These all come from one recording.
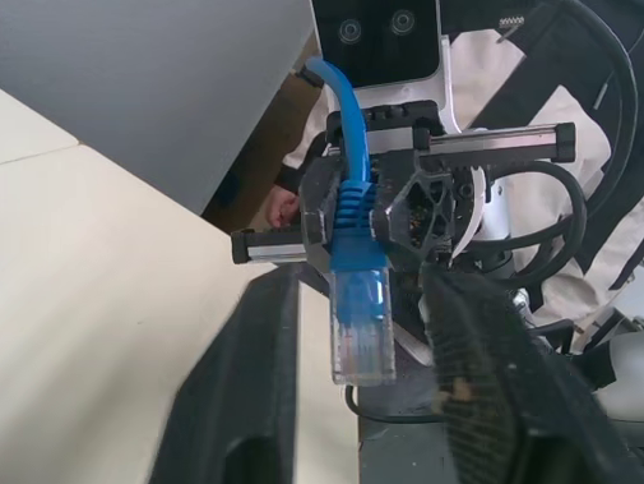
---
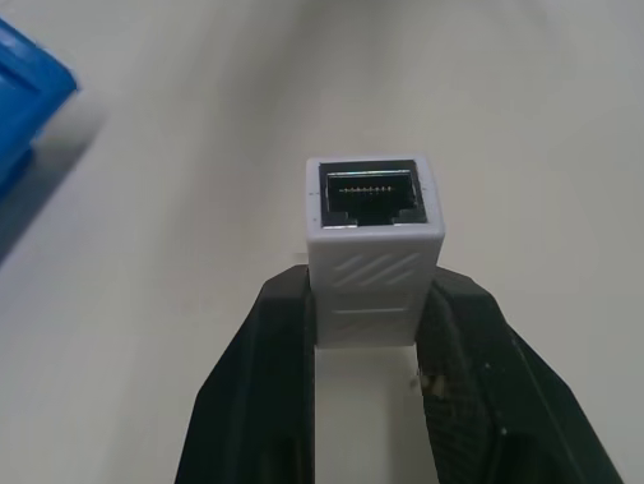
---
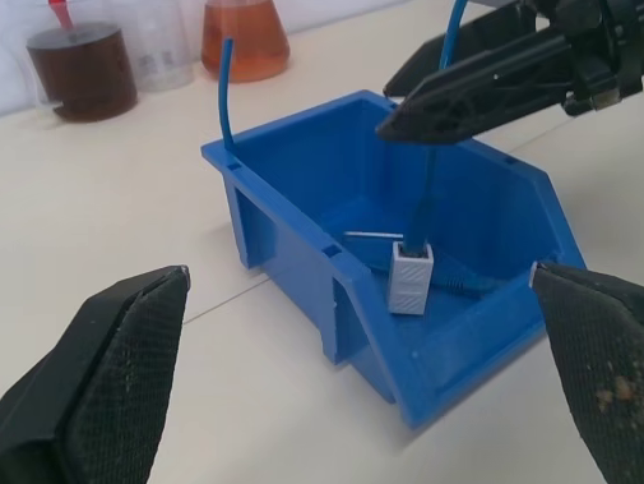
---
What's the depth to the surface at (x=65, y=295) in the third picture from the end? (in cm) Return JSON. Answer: {"answer_cm": 36}
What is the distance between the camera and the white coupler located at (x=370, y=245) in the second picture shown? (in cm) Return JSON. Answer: {"answer_cm": 8}
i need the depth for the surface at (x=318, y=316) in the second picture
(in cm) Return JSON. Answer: {"answer_cm": 9}
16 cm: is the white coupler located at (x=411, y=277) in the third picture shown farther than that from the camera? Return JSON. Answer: {"answer": true}
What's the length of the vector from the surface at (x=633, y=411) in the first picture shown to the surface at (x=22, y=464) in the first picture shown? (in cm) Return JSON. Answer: {"answer_cm": 32}
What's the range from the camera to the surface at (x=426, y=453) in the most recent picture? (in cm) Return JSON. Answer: {"answer_cm": 22}
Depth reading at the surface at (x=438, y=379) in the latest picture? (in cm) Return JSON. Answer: {"answer_cm": 21}
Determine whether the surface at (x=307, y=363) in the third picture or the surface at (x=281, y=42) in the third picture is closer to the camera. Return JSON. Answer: {"answer": "surface at (x=307, y=363) in the third picture"}
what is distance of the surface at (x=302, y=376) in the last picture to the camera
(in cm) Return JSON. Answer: {"answer_cm": 25}
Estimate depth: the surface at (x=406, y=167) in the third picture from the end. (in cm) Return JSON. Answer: {"answer_cm": 14}
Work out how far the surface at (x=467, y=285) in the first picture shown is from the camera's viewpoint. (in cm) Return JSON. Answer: {"answer_cm": 9}
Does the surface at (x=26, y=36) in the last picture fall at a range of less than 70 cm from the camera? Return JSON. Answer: {"answer": true}
